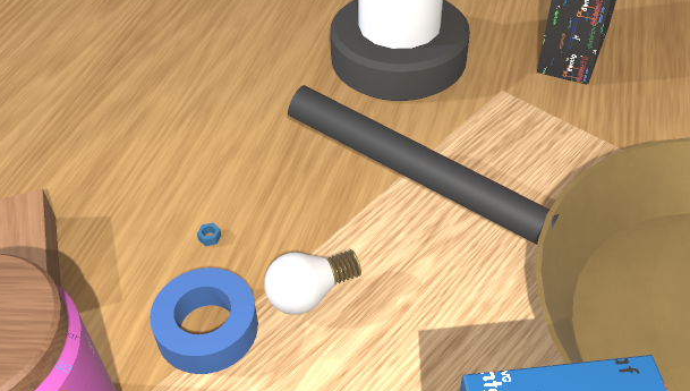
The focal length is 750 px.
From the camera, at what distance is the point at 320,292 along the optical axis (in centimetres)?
42.4

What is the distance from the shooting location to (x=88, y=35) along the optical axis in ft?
2.087

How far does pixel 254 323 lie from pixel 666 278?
0.243 meters

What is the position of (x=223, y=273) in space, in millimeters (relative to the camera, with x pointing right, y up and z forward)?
(-71, -45, 437)

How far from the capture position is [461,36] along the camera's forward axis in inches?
22.21

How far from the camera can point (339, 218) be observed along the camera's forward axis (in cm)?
49.1

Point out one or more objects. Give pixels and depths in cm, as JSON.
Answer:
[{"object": "bulb", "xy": [306, 279], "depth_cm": 41.8}, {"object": "nut", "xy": [206, 230], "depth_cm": 48.2}]

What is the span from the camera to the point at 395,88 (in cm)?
55.6

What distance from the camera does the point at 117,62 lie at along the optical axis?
609mm

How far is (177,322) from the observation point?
42.8cm

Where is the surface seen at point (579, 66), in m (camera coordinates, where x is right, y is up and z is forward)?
(0.177, 0.098, 0.568)

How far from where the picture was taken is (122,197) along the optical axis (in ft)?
1.664
